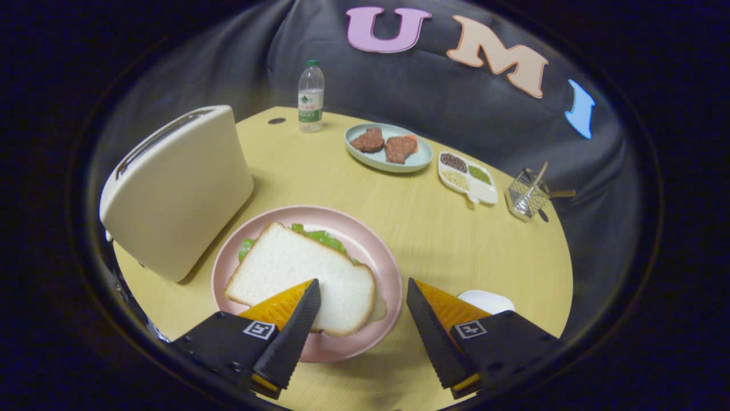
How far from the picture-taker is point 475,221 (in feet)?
1.05

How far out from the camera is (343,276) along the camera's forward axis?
0.575ft

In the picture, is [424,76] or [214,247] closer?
[214,247]

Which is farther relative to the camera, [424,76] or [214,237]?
[424,76]

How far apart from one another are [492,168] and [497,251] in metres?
0.39

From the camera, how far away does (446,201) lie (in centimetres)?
34.0

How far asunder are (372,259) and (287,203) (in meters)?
0.15

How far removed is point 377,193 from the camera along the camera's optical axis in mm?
315

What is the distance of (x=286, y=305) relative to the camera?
0.10m

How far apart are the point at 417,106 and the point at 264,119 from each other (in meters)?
0.51

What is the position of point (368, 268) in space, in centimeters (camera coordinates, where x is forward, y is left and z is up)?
(18.6, 0.2, -6.5)

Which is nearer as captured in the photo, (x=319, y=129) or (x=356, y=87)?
(x=319, y=129)

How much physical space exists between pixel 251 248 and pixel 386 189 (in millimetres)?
239

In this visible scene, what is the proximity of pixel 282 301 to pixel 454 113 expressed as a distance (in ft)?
2.27

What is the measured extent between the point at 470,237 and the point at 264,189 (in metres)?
0.36

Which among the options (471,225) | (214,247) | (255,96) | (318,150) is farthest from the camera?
(255,96)

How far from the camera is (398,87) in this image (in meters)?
0.49

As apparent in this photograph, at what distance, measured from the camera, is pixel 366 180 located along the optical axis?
33.2 centimetres

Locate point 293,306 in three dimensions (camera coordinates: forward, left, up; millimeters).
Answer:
(99, 49, -69)

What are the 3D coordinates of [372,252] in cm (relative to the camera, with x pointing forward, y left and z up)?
(21.6, -0.3, -5.3)

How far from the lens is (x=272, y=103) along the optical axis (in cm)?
57.2

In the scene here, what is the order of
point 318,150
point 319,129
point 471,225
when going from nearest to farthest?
point 471,225
point 318,150
point 319,129

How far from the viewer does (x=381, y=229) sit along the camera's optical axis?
0.26 m
